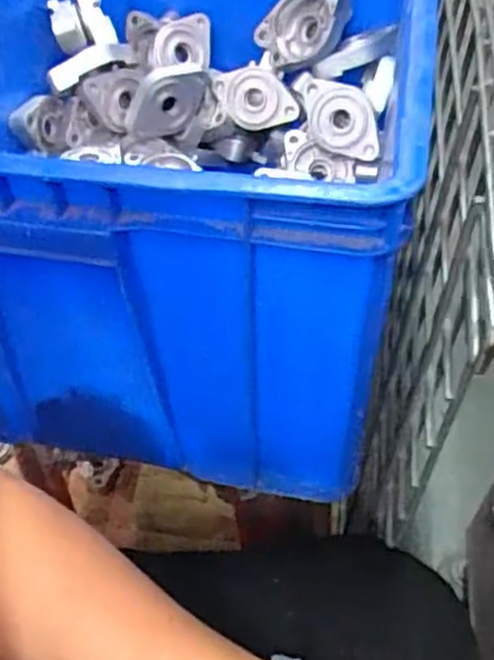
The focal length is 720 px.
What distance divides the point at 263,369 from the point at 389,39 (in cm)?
45.4

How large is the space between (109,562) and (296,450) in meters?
0.17

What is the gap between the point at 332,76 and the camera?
0.77m

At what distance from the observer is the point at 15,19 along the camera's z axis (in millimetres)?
714

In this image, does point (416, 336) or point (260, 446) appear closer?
point (260, 446)

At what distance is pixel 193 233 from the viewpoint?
15.22 inches

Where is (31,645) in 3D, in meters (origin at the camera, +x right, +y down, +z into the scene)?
(-0.112, 0.164, 0.366)

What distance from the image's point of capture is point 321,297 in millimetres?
413

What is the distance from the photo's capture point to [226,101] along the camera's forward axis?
2.617 feet

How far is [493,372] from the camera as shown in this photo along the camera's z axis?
3.902ft

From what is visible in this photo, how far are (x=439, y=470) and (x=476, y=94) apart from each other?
2.967 feet

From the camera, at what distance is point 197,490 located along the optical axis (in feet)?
3.55

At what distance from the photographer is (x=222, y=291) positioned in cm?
42.7

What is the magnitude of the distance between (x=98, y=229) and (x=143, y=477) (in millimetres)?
767

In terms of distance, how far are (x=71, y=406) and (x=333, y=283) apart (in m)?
0.25

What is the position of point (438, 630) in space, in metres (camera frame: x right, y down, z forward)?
(0.129, 0.203, 0.495)

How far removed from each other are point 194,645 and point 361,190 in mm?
266

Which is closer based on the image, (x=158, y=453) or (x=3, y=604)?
(x=3, y=604)

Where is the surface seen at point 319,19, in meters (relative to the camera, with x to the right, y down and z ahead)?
(0.073, -0.318, 0.745)

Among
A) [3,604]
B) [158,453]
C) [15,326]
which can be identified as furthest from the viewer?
[158,453]

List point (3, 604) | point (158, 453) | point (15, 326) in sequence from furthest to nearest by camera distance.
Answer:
1. point (158, 453)
2. point (15, 326)
3. point (3, 604)

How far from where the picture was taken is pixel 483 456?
1.21 metres

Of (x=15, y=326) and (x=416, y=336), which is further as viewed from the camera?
(x=416, y=336)
